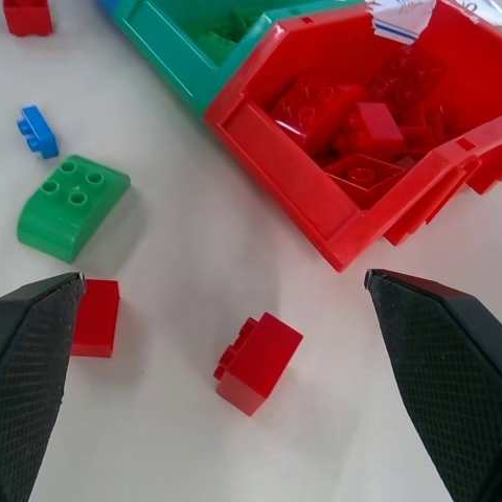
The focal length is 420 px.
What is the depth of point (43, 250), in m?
0.210
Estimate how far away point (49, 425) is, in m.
0.080
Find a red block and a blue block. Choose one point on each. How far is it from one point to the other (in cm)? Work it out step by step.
Red block: at (252, 365), depth ≈ 16.8 cm
Blue block: at (41, 140), depth ≈ 23.6 cm
Offset in the image plane ≈ 15.7 cm
Depth offset = 23.6 − 16.8 = 6.8 cm
Total distance = √(offset in the image plane² + depth offset²) = √(15.7² + 6.8²) = 17.1 cm
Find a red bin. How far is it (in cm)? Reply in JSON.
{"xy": [476, 154], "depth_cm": 18.5}
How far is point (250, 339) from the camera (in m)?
0.173
